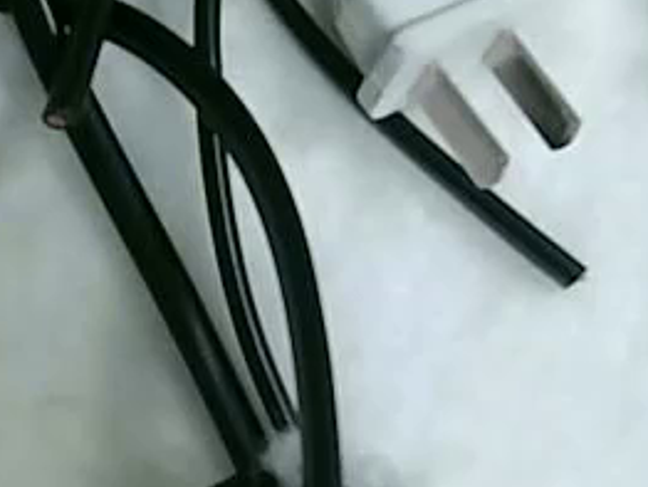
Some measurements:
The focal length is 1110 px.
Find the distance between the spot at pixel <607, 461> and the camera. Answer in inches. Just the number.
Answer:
5.3
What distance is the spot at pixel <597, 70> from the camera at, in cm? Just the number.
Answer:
14.4
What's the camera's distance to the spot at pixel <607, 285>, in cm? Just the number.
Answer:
13.9
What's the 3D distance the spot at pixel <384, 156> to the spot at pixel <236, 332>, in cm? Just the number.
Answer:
2.9
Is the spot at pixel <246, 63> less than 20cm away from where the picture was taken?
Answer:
yes
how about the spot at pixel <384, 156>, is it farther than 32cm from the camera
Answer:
no
